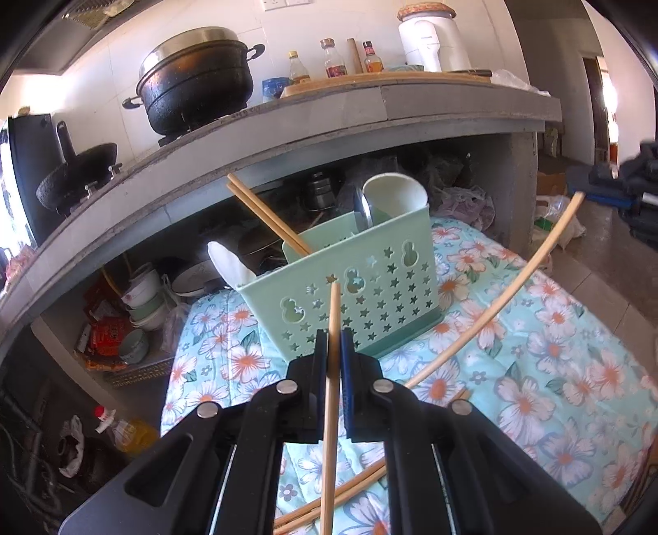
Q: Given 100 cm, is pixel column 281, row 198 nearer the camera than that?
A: Yes
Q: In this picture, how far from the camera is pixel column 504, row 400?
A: Depth: 16.8 cm.
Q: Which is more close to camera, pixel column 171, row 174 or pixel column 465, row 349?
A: That's pixel column 465, row 349.
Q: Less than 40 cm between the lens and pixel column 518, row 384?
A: Yes
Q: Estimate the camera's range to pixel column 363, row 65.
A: Around 65.5 cm.
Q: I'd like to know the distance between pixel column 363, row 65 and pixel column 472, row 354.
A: 93.6 cm or so.
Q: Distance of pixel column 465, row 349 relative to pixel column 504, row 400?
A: Approximately 7.1 cm.
